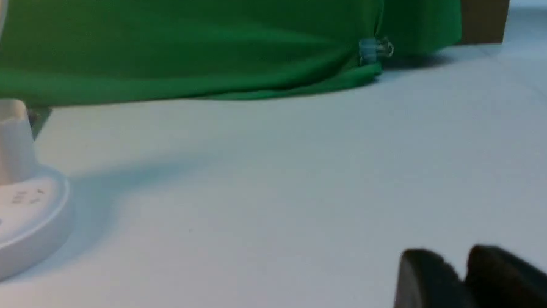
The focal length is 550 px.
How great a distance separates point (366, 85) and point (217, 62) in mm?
186

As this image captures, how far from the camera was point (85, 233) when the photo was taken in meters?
0.428

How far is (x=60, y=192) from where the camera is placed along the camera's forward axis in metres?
0.427

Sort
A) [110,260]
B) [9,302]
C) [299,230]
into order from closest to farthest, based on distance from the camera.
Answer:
[9,302] → [110,260] → [299,230]

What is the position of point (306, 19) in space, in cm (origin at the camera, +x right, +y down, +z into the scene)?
(3.9, -16.1, 66.5)

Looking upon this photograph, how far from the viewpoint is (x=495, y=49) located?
0.795m

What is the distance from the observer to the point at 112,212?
1.483 feet

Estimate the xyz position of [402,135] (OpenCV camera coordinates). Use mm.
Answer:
(130, -19, 570)

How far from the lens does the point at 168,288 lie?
37.3cm

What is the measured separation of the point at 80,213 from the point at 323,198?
20.1 centimetres

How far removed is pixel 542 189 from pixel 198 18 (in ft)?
1.305

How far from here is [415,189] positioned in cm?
48.0

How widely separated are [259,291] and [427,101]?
14.36 inches

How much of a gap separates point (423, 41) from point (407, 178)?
0.292 m

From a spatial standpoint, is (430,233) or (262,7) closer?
(430,233)

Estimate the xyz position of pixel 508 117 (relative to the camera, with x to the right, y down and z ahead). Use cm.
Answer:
(24.9, -3.9, 60.2)

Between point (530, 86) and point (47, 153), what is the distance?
55.3cm

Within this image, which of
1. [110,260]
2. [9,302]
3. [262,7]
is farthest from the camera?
[262,7]

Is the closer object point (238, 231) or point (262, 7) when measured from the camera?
point (238, 231)

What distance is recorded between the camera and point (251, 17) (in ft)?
2.134

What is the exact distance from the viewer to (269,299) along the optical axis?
365 millimetres

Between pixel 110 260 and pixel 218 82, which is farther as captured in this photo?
pixel 218 82

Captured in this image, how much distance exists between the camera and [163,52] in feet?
2.115
